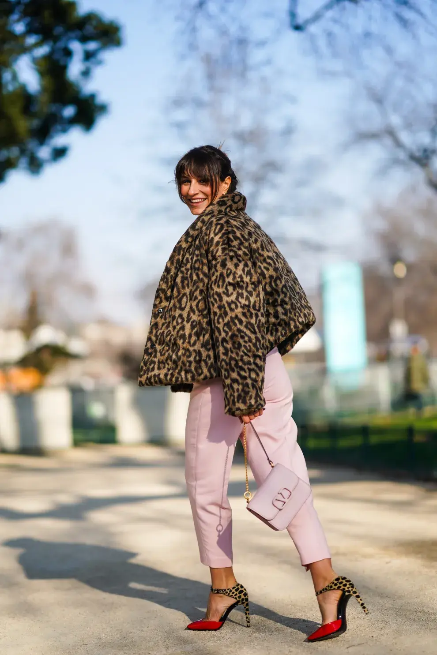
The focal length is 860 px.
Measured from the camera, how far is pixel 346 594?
3186 millimetres

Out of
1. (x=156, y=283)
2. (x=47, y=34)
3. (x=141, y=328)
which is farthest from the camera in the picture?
(x=141, y=328)

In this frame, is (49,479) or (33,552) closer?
(33,552)

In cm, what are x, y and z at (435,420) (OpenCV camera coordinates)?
(422, 181, 1666)

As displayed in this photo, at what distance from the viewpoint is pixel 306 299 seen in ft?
11.3

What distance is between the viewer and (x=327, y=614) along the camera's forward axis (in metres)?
3.17

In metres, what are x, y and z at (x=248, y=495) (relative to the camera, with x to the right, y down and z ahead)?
(0.12, 0.65, 3.35)

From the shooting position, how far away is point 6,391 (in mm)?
17766

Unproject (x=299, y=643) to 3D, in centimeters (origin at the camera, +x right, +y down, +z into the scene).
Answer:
(30, 117, 318)

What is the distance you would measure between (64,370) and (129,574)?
65.3 ft

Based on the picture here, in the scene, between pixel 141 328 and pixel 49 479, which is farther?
pixel 141 328

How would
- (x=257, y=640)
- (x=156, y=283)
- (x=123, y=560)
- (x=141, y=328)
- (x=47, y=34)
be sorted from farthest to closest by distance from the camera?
(x=141, y=328), (x=156, y=283), (x=47, y=34), (x=123, y=560), (x=257, y=640)

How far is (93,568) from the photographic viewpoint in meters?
4.81

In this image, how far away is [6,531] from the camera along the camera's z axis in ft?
19.8

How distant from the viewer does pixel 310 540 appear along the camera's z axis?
326 centimetres

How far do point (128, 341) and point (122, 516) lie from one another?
46.0m

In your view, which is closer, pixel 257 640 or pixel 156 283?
pixel 257 640

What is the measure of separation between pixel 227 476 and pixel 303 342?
2438 cm

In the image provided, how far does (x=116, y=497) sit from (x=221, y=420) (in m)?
4.74

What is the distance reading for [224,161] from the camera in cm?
358

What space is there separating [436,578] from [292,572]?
0.75 meters

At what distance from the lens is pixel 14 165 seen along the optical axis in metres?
14.6

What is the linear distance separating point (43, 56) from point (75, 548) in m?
10.8
